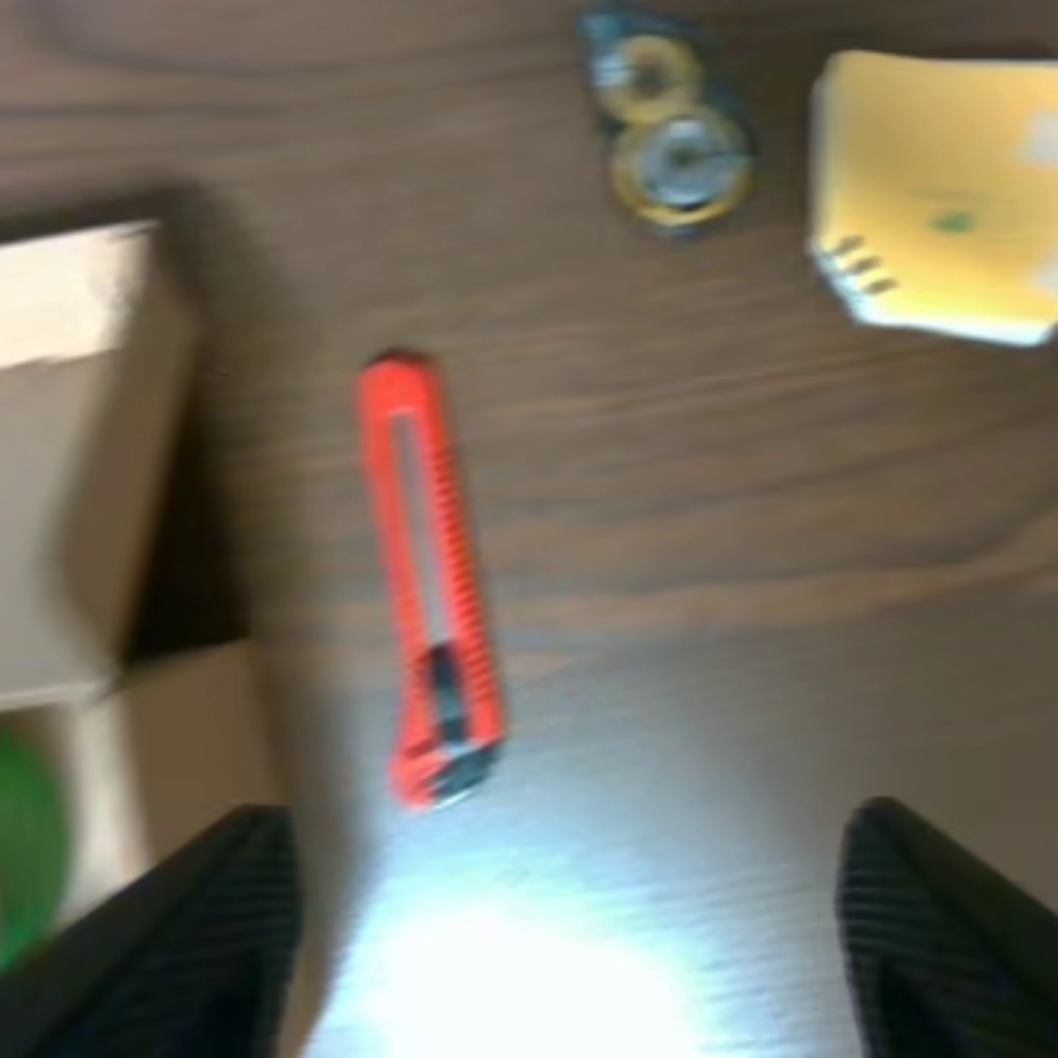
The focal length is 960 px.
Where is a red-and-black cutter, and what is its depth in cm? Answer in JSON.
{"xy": [448, 671], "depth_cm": 31.2}
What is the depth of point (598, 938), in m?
0.325
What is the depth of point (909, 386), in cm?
31.7
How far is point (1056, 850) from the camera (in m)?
0.319
